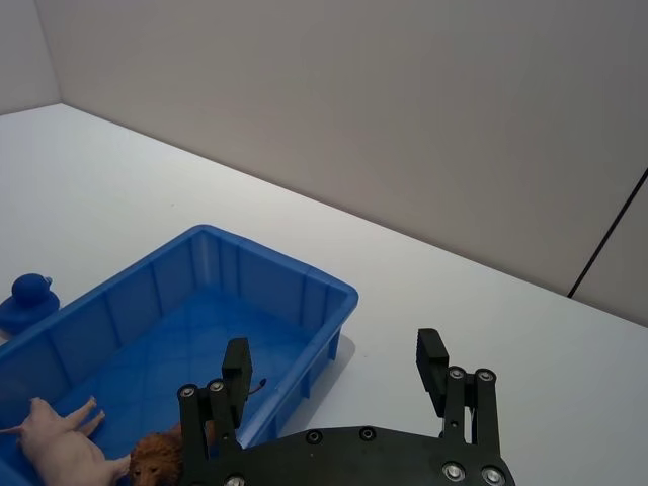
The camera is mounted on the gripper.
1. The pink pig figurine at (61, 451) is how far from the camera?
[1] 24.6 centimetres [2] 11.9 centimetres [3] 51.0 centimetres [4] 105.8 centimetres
[1]
